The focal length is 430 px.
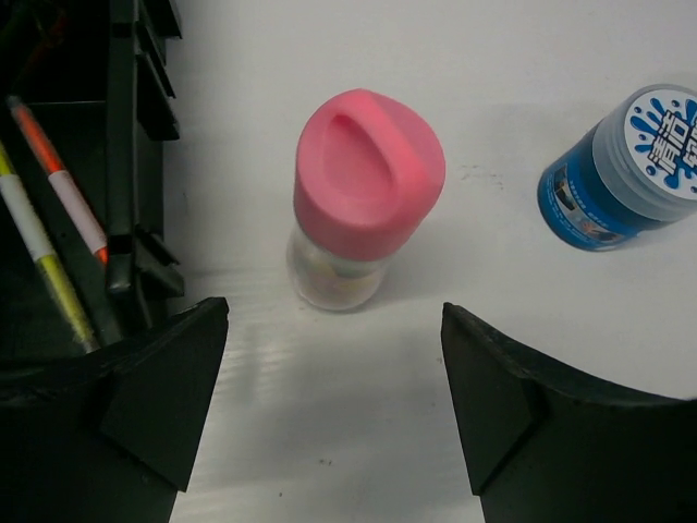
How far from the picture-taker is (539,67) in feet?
0.942

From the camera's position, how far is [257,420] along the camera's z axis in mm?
207

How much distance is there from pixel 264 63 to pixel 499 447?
0.250 m

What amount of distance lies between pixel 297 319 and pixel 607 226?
16.9 centimetres

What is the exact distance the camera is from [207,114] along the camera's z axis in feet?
0.811

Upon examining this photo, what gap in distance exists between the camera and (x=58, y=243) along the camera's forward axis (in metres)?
0.216

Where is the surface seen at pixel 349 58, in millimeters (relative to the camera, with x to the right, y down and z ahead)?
(0, -131, 270)

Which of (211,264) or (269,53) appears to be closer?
(211,264)

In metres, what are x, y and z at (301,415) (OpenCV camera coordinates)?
(-0.023, 0.074, 0.210)

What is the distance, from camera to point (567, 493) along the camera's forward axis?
66 millimetres

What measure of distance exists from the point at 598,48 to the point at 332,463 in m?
0.323

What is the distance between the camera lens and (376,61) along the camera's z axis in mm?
272

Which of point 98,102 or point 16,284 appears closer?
point 16,284

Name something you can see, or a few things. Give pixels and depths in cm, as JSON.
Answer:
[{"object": "black four-compartment tray", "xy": [132, 165], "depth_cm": 15.5}, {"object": "stubby pink-capped tube", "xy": [364, 196], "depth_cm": 10.9}, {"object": "orange pen", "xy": [60, 180], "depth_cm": 21.6}, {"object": "yellow-green pen", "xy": [37, 262], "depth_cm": 20.6}]

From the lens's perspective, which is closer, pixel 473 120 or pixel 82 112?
pixel 82 112

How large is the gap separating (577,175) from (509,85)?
93 mm

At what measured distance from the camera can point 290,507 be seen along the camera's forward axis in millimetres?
198

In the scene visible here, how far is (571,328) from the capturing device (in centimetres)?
23.9
